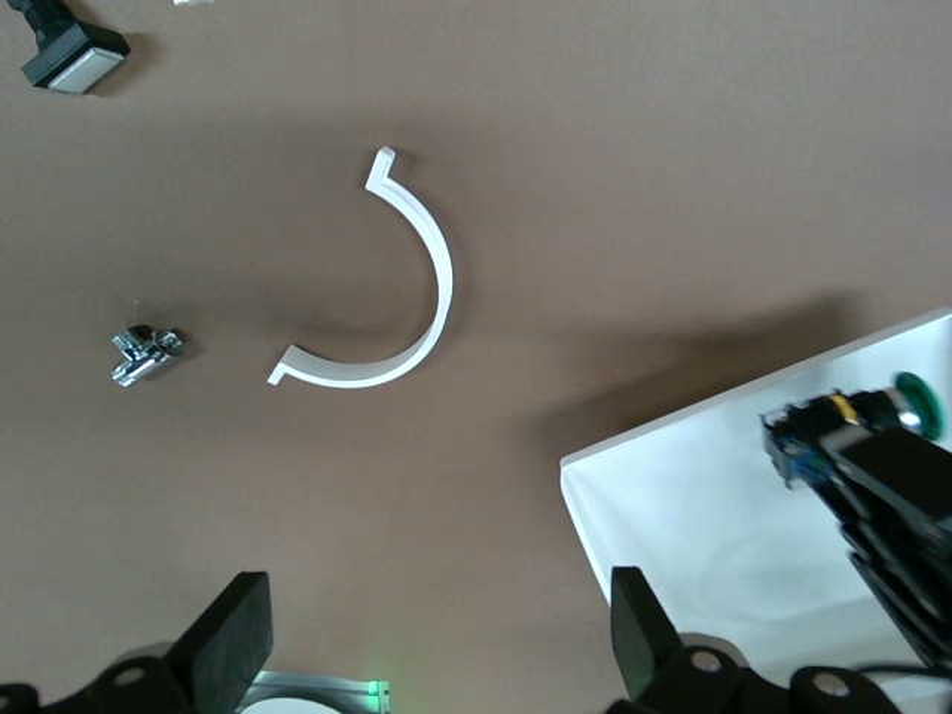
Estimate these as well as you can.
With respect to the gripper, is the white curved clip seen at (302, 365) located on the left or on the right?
Left!
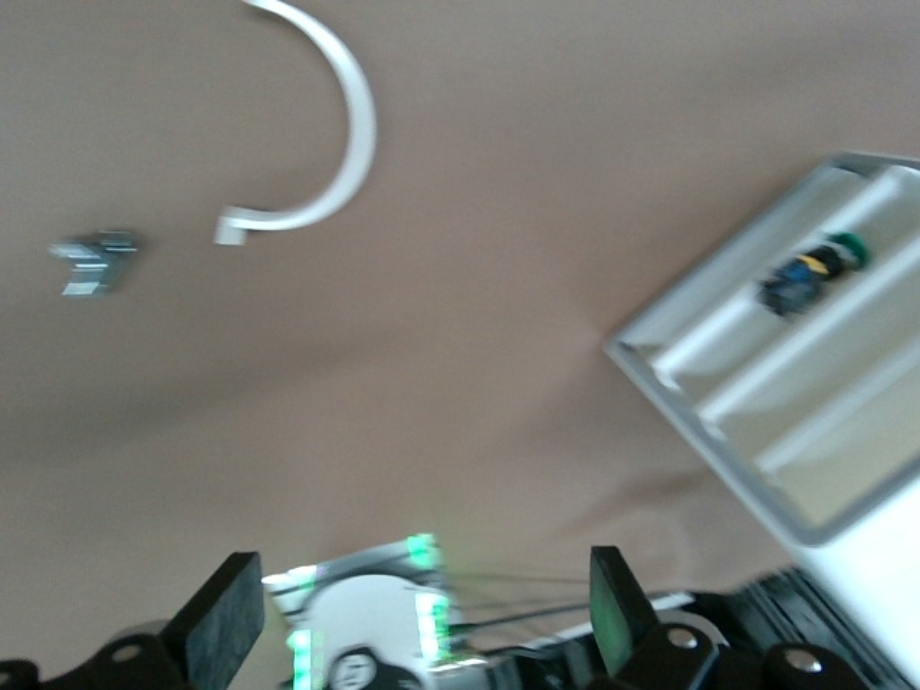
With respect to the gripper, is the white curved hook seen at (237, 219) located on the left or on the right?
Left!
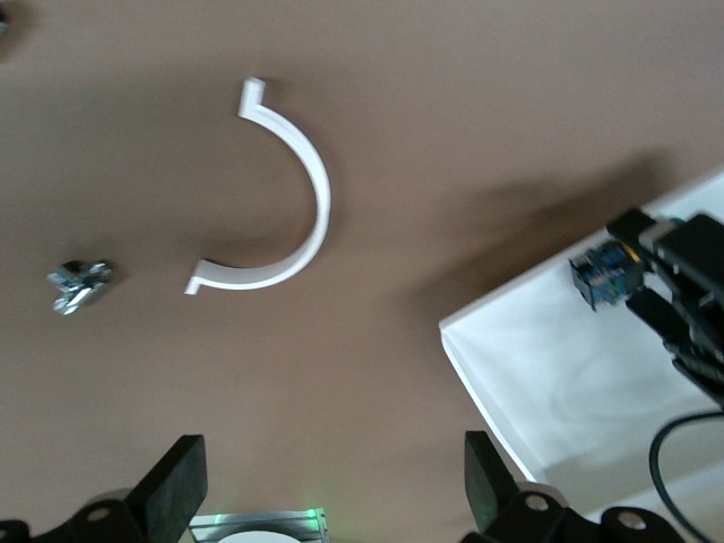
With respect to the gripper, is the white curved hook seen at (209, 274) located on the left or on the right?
Left!
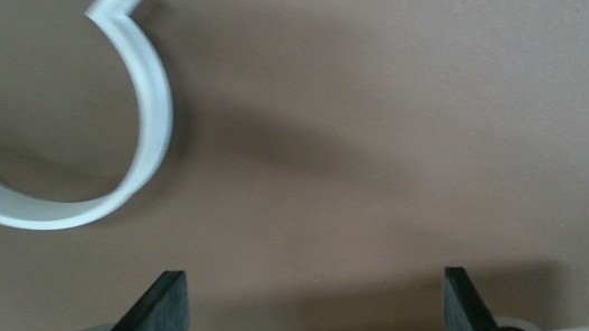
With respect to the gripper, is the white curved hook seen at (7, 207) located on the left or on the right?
Left!
